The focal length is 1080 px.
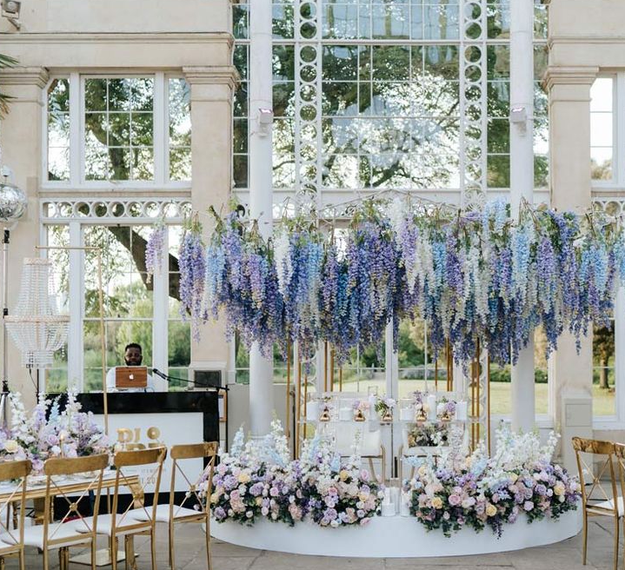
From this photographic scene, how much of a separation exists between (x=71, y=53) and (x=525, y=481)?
6.58 m

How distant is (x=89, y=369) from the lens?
10995 millimetres

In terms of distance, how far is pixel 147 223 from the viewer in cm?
1105

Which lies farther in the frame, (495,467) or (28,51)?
(28,51)

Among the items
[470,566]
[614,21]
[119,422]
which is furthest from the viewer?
[614,21]

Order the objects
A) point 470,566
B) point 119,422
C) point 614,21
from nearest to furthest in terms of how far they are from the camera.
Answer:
point 470,566 → point 119,422 → point 614,21

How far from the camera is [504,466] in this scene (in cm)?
717

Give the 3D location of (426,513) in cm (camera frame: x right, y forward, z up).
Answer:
(73, 693, -147)

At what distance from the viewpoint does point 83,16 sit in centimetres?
1100

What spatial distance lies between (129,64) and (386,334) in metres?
3.80

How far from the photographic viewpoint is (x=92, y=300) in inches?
435

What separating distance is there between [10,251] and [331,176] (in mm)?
3359

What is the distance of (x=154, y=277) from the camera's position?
435 inches

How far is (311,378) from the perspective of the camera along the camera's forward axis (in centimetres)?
1088

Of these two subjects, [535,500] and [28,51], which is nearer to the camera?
[535,500]

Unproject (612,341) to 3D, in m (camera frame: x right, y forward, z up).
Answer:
(3.07, 11.04, -0.57)

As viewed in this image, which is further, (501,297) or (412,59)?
(412,59)

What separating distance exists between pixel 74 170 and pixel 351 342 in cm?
460

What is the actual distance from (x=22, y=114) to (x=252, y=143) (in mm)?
3648

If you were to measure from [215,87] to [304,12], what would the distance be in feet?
4.13

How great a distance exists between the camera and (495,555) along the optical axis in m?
6.96

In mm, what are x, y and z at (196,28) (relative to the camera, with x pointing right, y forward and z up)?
(-1185, 11021, 2632)

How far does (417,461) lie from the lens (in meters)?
7.43
